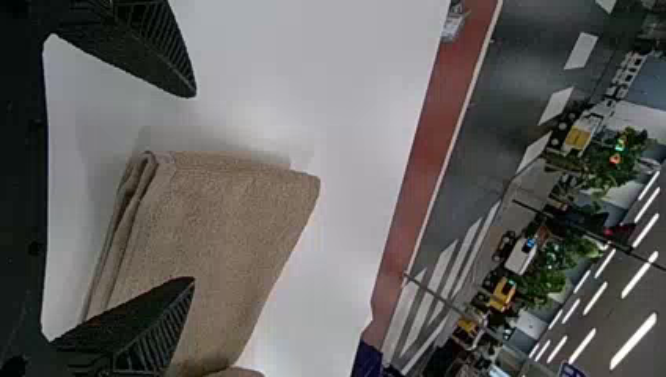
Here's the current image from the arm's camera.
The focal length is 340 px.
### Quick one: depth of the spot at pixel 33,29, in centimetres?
roughly 10cm

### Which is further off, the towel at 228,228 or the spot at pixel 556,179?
the spot at pixel 556,179

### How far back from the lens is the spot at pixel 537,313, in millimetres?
roughly 8935mm

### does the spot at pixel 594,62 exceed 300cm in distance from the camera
yes

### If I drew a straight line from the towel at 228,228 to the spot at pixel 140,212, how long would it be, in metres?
roughly 0.08m

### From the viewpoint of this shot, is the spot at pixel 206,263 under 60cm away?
yes

